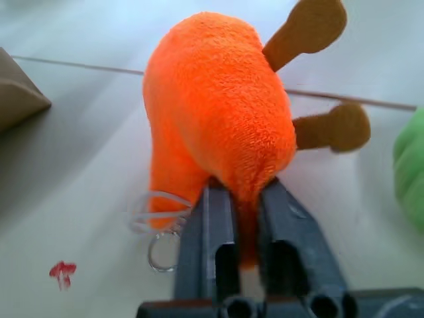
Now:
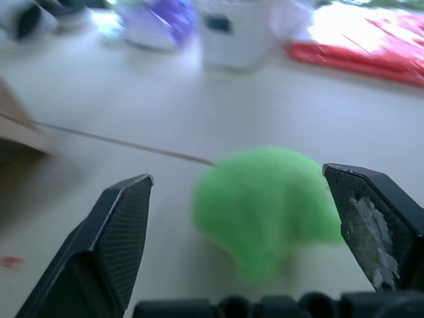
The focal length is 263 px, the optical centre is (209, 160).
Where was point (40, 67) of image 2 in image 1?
out of view
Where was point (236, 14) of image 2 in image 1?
out of view
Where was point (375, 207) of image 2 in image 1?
on the gripper
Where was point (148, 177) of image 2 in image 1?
on the gripper
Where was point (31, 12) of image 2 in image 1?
out of view
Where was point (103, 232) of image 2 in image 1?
on the gripper
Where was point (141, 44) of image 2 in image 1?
out of view
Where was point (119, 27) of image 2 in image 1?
out of view
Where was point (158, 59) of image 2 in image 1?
out of view
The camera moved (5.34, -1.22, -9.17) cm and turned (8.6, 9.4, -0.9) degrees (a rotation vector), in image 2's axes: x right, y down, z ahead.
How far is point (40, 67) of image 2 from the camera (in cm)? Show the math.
In image 1: out of view, so can't triangulate
Depth ≈ 39.2 cm
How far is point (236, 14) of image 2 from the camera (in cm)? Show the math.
In image 1: out of view, so can't triangulate
Depth ≈ 29.3 cm
